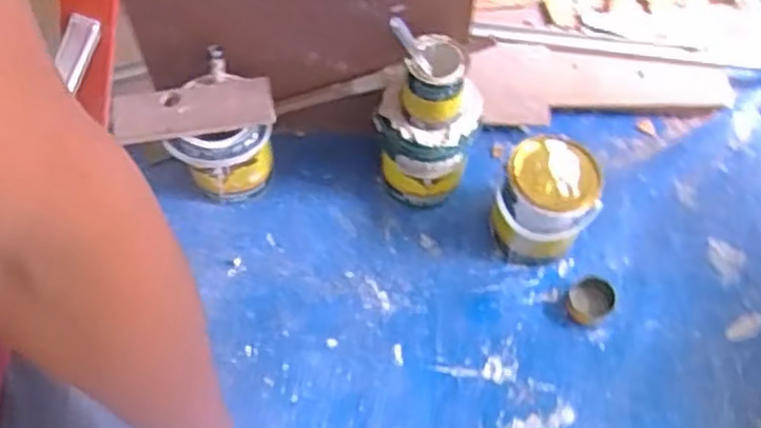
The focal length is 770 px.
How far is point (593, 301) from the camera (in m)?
1.395
